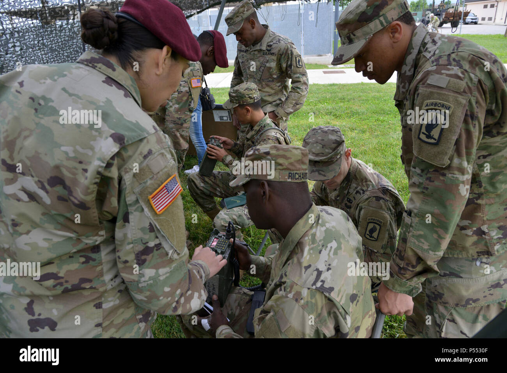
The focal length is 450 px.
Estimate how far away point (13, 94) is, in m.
1.13
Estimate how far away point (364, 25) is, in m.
1.41
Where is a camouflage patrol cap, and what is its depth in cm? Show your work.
Position in the image: (272, 164)
Edge pixels: (233, 169), (307, 160)
Size in the image = sqrt((307 - 233)**2 + (169 - 160)**2) = 75 px
True size ~ 24.0 cm
Distance from the camera = focal length * true size / size in the image = 450 * 24.0 / 75 = 144.0 cm
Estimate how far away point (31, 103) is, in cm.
111.6
